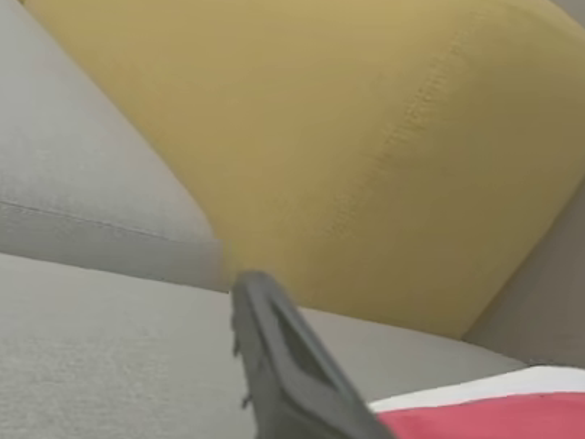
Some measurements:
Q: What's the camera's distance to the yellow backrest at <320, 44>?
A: Around 77.9 cm
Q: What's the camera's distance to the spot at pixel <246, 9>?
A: Around 88.7 cm
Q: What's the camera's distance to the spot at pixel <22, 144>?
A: Around 62.3 cm
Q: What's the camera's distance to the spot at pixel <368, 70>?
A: Around 72.8 cm
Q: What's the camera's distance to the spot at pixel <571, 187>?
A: Around 86.5 cm
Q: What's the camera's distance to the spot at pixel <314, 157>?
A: Around 74.8 cm
